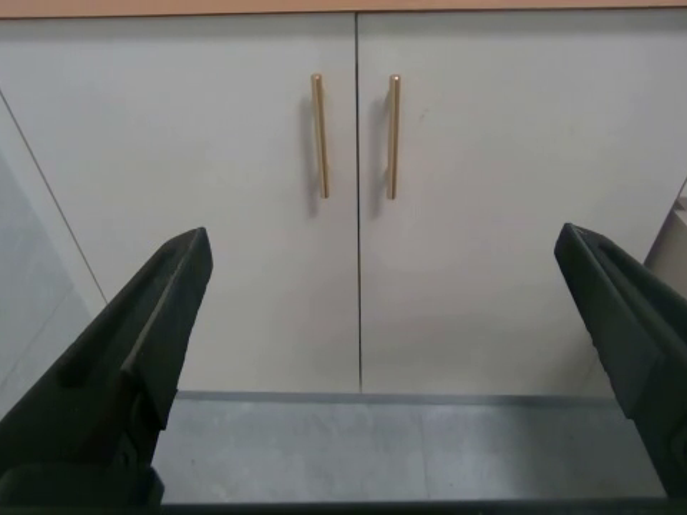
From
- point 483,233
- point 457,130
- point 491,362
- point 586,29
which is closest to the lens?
point 586,29

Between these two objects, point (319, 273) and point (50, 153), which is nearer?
point (50, 153)

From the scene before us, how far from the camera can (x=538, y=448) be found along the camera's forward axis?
2.584 ft

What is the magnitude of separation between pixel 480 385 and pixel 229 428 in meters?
0.45

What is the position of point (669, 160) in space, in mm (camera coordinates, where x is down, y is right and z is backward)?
(-99, 334, -470)

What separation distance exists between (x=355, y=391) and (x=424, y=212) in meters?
0.37

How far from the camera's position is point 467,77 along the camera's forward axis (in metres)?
0.43

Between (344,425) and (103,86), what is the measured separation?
656 mm

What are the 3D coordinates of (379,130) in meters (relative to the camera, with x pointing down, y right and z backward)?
(-0.126, 0.036, -0.467)

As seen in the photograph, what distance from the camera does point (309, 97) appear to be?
0.45 m

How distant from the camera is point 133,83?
1.461ft

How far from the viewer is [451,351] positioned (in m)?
0.69

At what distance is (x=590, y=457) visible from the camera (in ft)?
2.53

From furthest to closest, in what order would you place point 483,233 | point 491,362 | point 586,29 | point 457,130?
point 491,362 → point 483,233 → point 457,130 → point 586,29

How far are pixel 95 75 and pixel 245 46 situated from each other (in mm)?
149

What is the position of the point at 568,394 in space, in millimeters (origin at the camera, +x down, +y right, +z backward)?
(223, 367, -748)

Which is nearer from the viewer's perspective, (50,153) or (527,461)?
(50,153)

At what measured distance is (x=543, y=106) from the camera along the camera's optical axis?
44.0cm

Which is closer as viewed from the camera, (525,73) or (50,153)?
(525,73)

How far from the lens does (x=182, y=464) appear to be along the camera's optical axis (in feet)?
2.64

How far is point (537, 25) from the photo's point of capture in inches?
15.46

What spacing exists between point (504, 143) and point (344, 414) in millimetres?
588

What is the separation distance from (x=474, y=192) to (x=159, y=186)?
0.35m
